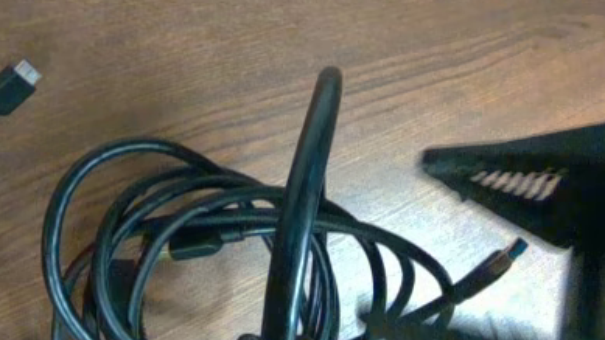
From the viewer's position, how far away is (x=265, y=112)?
1.023 ft

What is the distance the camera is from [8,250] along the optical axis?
0.749 ft

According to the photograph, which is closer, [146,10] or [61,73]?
[61,73]

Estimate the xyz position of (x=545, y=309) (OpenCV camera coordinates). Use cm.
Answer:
(20.9, 12.1, 43.8)

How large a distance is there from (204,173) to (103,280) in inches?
3.16

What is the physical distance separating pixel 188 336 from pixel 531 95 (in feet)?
1.195

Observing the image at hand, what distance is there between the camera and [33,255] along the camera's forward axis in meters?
0.234

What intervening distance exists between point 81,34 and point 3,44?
1.45 inches

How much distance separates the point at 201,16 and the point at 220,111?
0.057 m

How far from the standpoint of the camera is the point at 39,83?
9.64 inches

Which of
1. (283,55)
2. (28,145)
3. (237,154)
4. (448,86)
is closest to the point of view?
(28,145)

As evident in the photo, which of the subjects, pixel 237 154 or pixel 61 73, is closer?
pixel 61 73

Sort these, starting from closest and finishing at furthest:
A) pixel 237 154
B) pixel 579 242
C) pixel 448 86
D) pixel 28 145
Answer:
pixel 579 242
pixel 28 145
pixel 237 154
pixel 448 86

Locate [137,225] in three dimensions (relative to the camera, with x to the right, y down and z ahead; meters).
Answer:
(-0.070, 0.024, 0.212)

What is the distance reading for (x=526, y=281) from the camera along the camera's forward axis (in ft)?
1.405

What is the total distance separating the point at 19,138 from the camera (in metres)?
0.237

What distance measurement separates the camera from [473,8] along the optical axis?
432 mm

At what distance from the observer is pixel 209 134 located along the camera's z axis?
0.290 meters

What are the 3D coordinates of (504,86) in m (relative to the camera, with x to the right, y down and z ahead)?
(0.174, -0.072, 0.442)

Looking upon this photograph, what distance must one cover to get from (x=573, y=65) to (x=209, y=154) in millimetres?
396

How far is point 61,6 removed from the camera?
255 millimetres

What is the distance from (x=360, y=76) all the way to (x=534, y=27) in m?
0.223

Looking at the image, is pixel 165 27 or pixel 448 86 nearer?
pixel 165 27
